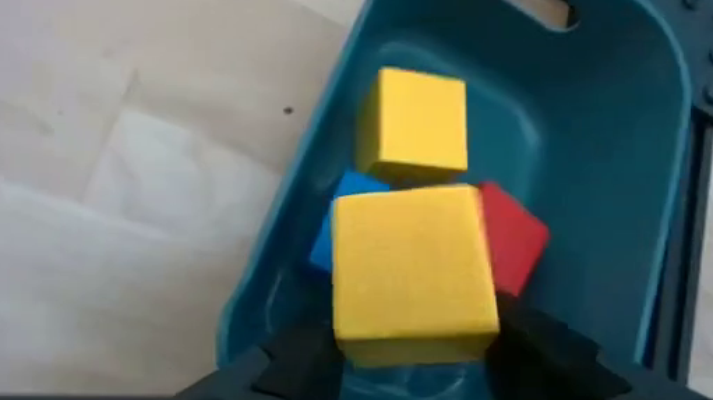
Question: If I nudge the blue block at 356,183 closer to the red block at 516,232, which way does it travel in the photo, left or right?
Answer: Right

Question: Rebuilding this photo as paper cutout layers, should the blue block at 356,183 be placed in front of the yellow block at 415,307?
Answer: No

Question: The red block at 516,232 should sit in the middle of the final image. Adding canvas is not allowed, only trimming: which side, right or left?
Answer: Left

